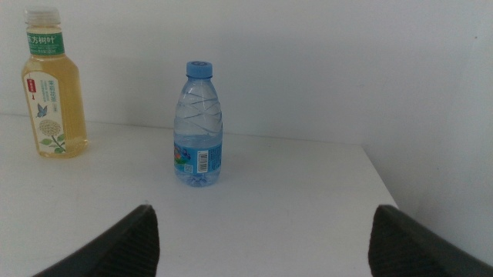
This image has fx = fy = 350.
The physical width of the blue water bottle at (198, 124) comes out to 6.2 cm.
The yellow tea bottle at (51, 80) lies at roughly 46.2 cm from the camera.
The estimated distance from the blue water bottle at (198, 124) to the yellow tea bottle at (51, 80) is 20.5 cm.
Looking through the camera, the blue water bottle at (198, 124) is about 44.3 cm away.
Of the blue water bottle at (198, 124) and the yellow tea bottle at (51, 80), the yellow tea bottle is taller.
